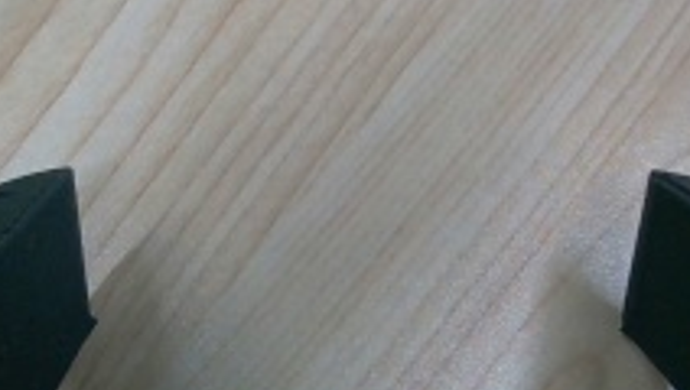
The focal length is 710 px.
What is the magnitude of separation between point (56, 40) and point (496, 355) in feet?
0.293

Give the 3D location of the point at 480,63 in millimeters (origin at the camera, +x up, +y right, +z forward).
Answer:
(23, 23, 123)

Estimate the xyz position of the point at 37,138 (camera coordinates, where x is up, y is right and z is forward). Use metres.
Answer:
(0.009, -0.050, 0.112)

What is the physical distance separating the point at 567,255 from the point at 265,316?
0.046 m

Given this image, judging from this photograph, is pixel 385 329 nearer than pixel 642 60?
Yes

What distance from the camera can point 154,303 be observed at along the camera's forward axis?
100 mm

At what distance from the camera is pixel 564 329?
0.102 meters

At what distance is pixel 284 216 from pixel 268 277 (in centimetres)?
1.0

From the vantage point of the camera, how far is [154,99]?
11.6cm

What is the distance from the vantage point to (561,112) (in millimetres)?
119

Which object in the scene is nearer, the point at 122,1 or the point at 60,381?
the point at 60,381

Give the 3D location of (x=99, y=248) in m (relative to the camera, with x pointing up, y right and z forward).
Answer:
(-0.008, -0.037, 0.104)

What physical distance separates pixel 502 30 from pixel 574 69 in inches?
0.55

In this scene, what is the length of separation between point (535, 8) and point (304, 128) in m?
0.049

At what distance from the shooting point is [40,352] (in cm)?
7.6

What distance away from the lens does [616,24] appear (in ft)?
0.423

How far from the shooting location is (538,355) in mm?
101

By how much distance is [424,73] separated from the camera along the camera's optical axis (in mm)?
122

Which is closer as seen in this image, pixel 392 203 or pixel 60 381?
pixel 60 381

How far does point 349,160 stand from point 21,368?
5.9 centimetres

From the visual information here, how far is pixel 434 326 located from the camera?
10.1cm
